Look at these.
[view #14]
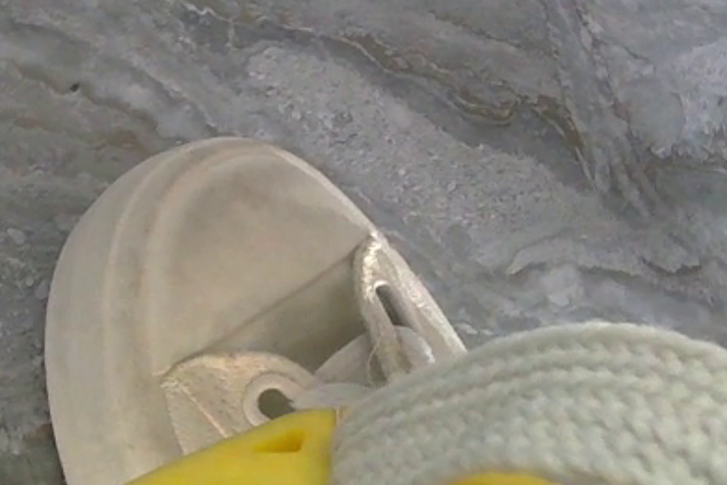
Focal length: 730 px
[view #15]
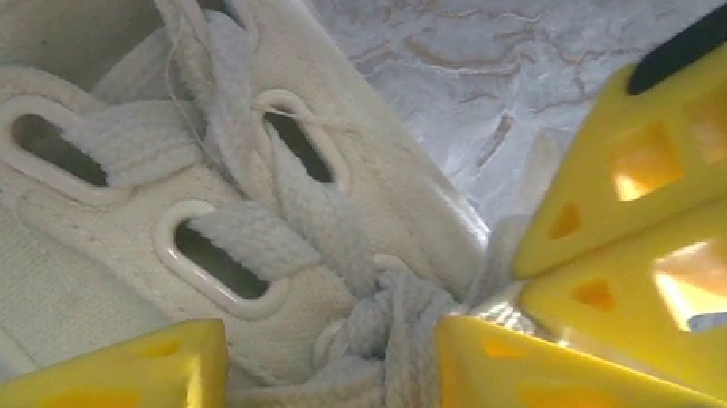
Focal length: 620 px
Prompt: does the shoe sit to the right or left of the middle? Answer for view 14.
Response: Left

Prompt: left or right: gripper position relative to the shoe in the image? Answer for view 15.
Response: Right

